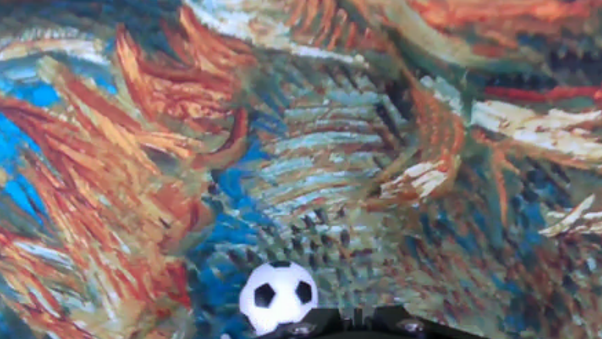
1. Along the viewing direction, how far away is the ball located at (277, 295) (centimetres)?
roughly 29.1 cm
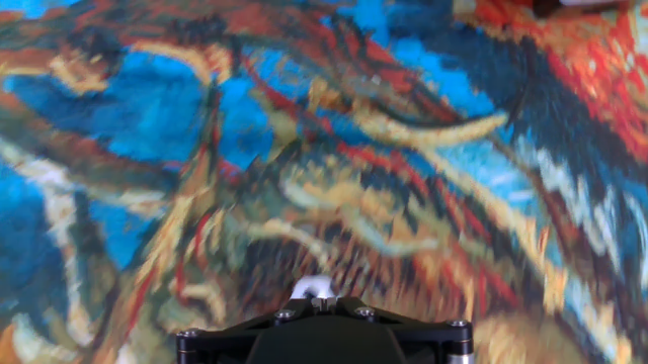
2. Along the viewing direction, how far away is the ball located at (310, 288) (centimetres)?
roughly 30.7 cm
